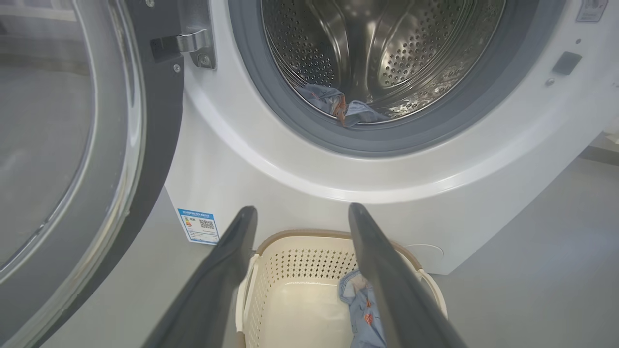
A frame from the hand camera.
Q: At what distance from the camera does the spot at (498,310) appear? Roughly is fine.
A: 0.45 meters
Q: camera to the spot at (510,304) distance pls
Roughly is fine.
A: 0.46 meters
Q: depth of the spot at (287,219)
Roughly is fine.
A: 0.40 meters
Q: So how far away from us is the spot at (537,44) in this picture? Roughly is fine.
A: 0.22 meters
